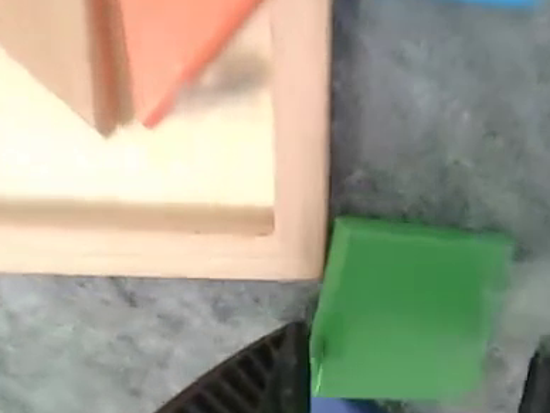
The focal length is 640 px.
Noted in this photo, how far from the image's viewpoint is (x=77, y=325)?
15.0cm

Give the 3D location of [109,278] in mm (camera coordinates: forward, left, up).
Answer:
(146, 36, -16)

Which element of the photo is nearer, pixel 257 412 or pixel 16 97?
pixel 257 412

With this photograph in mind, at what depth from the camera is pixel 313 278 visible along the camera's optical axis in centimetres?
13.0

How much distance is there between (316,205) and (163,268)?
34 millimetres

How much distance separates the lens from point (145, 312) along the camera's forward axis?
146mm

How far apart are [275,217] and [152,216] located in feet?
0.09

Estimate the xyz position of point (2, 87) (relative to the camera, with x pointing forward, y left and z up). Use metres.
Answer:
(0.135, 0.053, 0.023)

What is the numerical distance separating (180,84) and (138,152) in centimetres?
1.8

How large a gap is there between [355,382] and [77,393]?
0.220 feet

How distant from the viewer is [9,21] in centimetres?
12.9

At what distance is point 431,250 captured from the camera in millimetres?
123

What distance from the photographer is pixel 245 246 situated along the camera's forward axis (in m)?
0.13

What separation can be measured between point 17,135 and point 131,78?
0.03 m

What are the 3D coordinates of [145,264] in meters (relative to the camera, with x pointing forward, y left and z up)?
(0.134, 0.026, -0.012)

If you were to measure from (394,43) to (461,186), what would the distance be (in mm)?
31

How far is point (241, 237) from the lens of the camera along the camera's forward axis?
129 millimetres

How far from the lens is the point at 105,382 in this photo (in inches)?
6.04

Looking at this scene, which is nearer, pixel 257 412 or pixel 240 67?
pixel 257 412

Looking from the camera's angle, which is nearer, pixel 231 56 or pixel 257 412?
pixel 257 412

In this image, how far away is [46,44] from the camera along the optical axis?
12.7 centimetres
